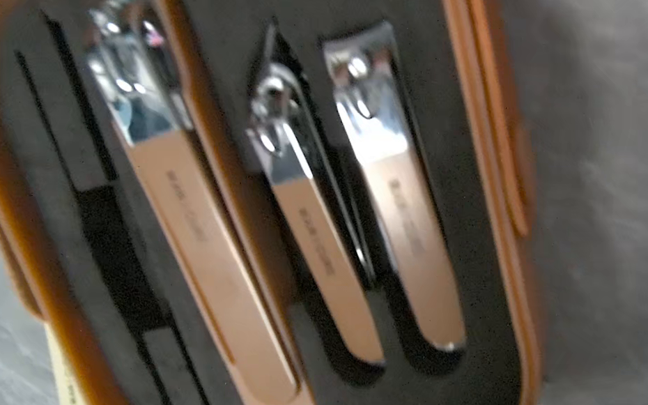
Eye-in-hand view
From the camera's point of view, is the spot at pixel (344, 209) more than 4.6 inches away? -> nope
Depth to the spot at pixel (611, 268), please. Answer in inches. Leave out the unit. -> 3.0
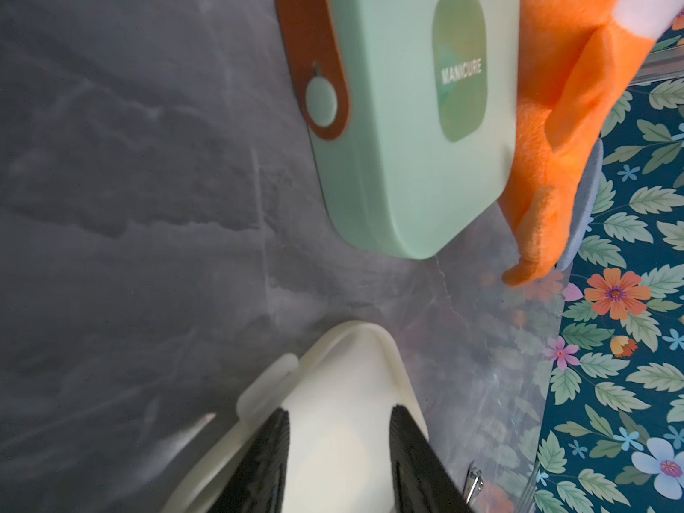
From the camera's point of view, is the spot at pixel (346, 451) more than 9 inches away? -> nope
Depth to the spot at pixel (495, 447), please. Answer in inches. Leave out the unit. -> 12.0
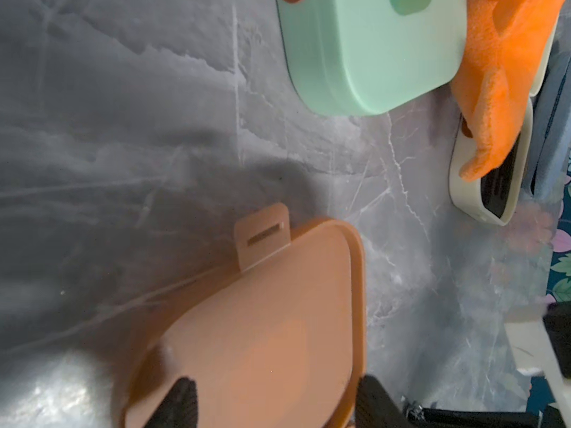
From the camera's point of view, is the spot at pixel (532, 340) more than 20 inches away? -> nope
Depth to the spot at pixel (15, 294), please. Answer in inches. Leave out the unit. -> 3.6
